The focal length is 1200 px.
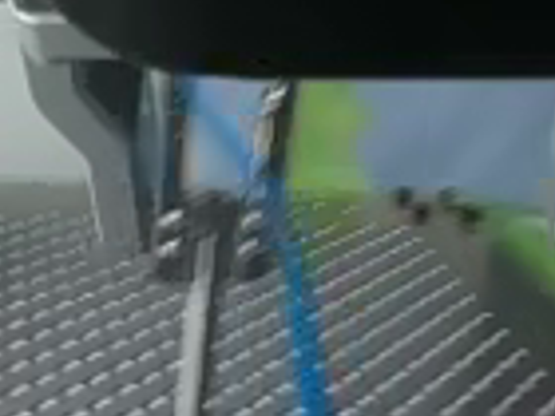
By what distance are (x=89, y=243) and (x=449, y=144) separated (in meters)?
0.375

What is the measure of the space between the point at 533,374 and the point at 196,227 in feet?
0.867

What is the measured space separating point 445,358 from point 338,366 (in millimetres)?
49

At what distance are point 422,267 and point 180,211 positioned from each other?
346mm

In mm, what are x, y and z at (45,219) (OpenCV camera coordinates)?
(-120, 6, 621)

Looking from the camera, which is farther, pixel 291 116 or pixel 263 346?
pixel 263 346

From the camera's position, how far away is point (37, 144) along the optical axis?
113.2 cm

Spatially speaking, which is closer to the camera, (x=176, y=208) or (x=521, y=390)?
(x=176, y=208)

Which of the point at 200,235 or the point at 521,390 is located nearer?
the point at 200,235

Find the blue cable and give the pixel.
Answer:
[299, 366]

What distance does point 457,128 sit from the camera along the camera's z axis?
906 mm

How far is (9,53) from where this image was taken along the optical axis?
1104 millimetres

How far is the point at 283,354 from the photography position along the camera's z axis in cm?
49.6

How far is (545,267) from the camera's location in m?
0.626

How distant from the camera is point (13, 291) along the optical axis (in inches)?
20.81

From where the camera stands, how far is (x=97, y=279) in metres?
0.551

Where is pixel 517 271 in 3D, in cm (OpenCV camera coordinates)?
(12.3, 3.2, 61.8)

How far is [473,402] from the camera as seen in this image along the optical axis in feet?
1.547
